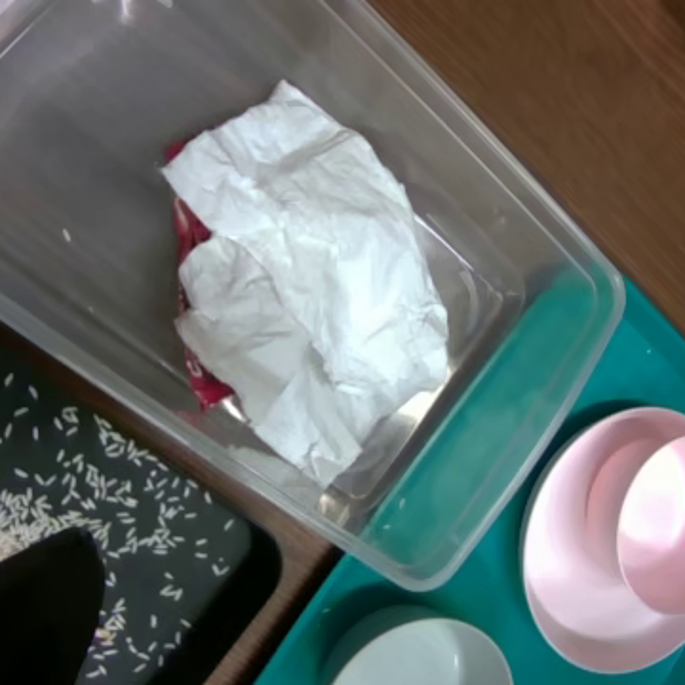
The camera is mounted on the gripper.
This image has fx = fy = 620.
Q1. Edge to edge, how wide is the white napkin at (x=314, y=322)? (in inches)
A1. 6.9 in

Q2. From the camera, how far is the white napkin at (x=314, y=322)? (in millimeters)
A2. 306 mm

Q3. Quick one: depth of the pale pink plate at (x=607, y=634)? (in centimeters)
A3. 44.3 cm

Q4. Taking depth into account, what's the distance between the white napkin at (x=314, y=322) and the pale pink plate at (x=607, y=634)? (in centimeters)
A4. 32.2 cm

